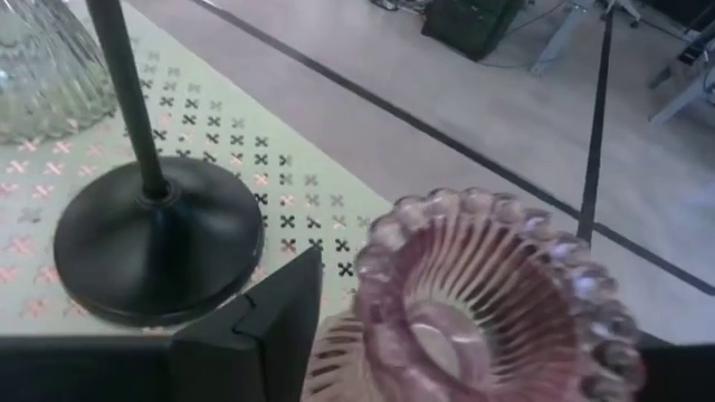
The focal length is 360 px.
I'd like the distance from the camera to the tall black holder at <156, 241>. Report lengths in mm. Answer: Maybe 116 millimeters.
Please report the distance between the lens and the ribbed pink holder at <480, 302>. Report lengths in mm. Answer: I'd say 83 millimeters.
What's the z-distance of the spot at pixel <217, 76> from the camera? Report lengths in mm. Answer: Approximately 191 millimeters.
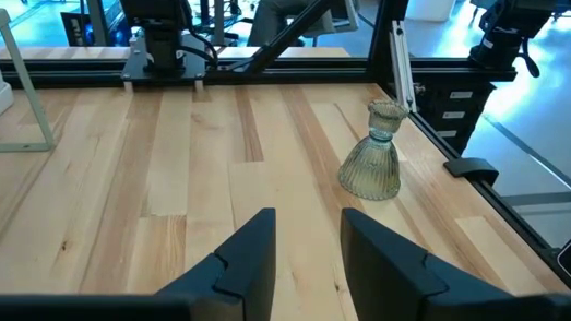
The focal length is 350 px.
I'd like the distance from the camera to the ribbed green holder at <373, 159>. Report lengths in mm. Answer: Maybe 375 millimeters.
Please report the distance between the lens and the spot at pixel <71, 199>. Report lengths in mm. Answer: I'd say 347 millimeters.
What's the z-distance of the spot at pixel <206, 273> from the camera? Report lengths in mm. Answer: Approximately 65 millimeters.
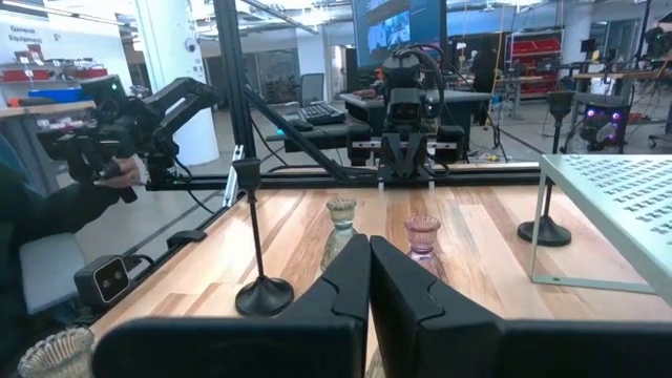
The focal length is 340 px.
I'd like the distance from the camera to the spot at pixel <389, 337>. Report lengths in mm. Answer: Maybe 78 millimeters.
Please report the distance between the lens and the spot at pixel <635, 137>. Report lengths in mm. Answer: I'd say 3720 millimeters.
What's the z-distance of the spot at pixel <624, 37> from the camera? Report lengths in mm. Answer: Approximately 3686 millimeters.
